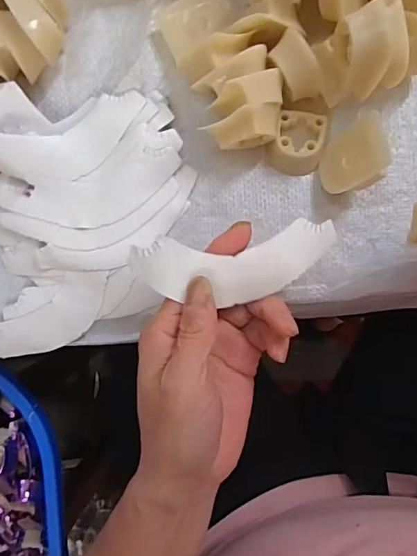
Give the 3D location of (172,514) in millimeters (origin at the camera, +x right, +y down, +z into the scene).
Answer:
(-19, 123, 239)

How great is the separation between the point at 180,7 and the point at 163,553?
12.93 inches

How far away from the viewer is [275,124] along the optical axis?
26.9 centimetres

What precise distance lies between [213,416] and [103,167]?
0.562ft

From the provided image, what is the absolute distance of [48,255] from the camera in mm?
289

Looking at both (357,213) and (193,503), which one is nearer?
(193,503)

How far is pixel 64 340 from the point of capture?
1.003ft

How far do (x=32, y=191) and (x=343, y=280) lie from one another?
0.210 meters

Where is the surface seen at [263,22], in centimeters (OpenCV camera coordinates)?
(3.1, -14.5, 24.5)

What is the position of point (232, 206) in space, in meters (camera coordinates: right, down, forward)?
(0.016, -0.047, 0.291)

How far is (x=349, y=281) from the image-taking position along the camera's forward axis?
28.8cm

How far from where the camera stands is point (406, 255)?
28.2 centimetres

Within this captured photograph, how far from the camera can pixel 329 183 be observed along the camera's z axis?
272mm

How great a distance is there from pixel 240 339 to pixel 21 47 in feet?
0.752

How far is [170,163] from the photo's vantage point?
28.8cm

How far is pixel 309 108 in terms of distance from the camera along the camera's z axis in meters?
0.283

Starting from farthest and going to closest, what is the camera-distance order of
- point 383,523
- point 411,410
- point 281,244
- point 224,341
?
point 411,410 > point 383,523 > point 224,341 > point 281,244

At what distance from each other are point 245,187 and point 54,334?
0.533ft

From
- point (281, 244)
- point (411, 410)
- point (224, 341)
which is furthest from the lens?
point (411, 410)

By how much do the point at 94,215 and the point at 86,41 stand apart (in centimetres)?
12.6

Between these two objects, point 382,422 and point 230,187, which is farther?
point 382,422

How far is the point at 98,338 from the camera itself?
1.032 ft
